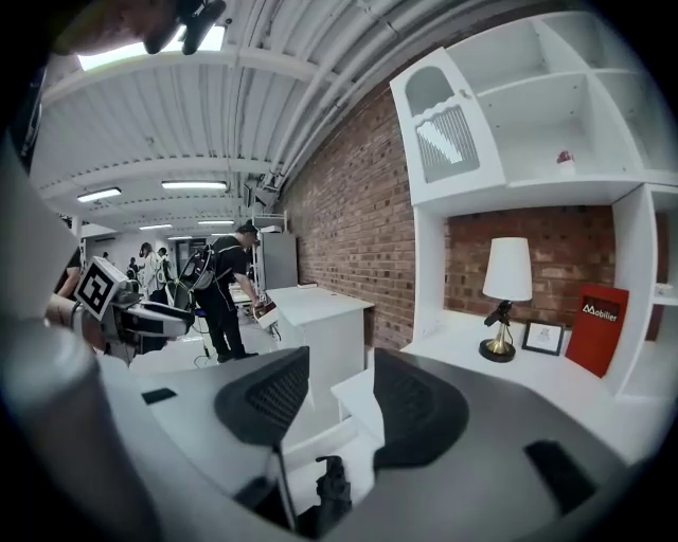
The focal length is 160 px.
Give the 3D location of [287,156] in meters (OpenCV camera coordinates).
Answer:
(-0.771, -1.664, 1.939)

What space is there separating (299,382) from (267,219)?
307.4 cm

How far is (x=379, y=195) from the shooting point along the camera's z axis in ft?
3.390

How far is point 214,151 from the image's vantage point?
1.838 metres

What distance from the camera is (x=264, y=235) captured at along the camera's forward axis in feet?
7.035

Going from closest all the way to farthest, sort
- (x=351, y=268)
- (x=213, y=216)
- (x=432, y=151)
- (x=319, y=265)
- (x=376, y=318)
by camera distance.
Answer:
(x=432, y=151) → (x=376, y=318) → (x=351, y=268) → (x=319, y=265) → (x=213, y=216)

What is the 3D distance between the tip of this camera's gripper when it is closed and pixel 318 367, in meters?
1.045

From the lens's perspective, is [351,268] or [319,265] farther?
[319,265]

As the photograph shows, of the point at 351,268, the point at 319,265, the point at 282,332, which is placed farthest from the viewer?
the point at 319,265

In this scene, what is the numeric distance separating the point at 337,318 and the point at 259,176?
345.8 centimetres

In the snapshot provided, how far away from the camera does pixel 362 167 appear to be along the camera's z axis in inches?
44.87

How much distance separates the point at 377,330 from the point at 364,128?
164.0 centimetres

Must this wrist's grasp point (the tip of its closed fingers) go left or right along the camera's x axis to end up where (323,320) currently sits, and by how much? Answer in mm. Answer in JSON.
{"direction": "left", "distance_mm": 103}

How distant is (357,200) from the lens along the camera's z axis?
48.64 inches

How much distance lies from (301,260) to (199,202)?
3.847 metres

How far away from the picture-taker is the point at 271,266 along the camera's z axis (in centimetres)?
223.5

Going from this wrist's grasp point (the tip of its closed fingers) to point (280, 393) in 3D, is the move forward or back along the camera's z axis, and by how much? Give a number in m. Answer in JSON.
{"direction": "back", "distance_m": 0.038}

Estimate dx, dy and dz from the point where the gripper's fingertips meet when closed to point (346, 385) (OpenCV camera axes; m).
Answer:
(0.021, 0.244, 0.261)

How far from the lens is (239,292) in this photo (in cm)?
265.3

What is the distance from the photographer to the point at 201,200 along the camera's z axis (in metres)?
3.299

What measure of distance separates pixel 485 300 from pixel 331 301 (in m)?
1.042

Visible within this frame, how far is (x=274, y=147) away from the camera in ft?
6.865

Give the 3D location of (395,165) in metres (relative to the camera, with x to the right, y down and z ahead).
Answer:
(0.347, -0.684, 0.889)

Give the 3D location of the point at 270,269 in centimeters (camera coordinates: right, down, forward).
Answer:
(-103.5, -4.0, 222.8)

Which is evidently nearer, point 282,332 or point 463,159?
point 463,159

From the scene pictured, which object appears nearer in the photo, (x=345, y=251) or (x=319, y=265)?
(x=345, y=251)

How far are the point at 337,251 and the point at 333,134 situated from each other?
4.289 ft
